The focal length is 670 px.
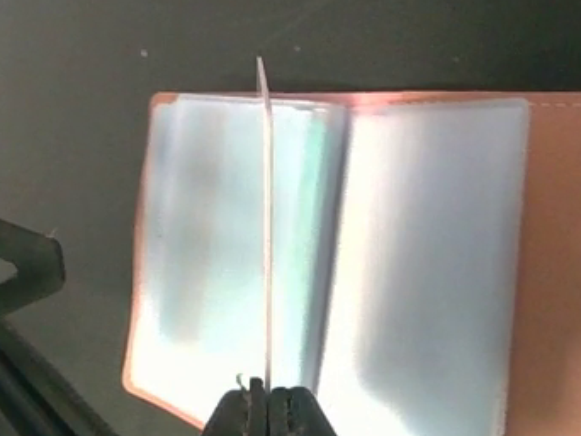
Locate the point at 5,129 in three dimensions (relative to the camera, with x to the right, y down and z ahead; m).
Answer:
(-0.141, -0.044, 0.319)

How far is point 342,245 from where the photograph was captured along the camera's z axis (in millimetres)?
163

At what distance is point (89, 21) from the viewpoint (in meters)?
0.269

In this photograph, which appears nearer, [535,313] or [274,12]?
[535,313]

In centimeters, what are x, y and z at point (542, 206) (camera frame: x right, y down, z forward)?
(5.1, -0.2, 13.7)

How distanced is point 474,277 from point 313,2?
0.091 m

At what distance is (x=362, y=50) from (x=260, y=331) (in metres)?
0.079

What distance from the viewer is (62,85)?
11.12 inches

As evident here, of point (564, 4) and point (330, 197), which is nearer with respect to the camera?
point (564, 4)

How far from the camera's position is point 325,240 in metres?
0.168

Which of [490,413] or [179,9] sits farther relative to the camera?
[179,9]

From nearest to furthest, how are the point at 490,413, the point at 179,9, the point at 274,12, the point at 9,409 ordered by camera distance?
1. the point at 490,413
2. the point at 274,12
3. the point at 179,9
4. the point at 9,409

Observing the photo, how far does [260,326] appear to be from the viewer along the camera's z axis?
179 mm

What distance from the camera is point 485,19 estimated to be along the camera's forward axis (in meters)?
0.150

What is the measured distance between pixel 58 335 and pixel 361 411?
0.541 ft

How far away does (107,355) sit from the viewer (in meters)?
0.249

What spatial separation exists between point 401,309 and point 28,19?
24.7 cm

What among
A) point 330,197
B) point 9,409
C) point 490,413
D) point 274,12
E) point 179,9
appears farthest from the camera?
point 9,409

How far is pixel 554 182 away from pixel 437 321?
0.122ft

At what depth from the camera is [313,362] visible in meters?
0.169

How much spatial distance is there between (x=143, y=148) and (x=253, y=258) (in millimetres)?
81

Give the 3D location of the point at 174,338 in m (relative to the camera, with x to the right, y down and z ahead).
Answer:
(-0.035, 0.036, 0.200)

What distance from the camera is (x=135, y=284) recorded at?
0.712ft
